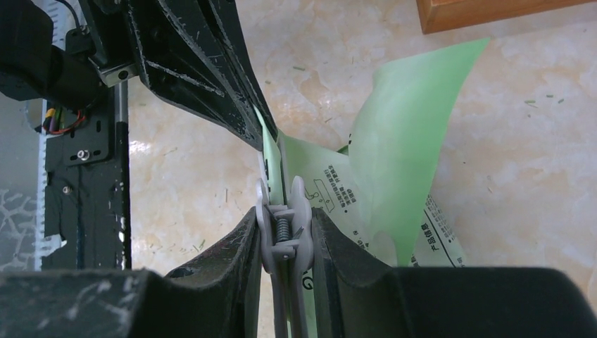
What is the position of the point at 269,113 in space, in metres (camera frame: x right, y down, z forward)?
(-0.017, -0.033, 0.171)

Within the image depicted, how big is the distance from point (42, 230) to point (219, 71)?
390mm

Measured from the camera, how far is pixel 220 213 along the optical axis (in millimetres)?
344

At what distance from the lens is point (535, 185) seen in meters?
0.280

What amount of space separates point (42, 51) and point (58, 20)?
18.6 centimetres

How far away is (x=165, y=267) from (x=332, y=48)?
0.314 m

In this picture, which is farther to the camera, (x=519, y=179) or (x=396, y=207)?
(x=519, y=179)

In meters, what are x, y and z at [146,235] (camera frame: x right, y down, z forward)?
(-0.180, 0.076, 0.358)

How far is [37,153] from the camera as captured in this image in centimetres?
41.0

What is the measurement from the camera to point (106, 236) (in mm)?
367

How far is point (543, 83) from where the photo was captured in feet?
0.962

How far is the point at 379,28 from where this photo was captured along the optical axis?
13.35 inches

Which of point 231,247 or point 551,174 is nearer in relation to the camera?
point 231,247

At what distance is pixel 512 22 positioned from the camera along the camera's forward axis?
1.013 feet

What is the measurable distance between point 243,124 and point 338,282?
12.3cm

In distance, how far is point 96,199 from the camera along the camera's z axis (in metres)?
0.379

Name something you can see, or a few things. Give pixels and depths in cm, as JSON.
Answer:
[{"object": "grey spring clip", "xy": [284, 225], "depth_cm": 13.8}]
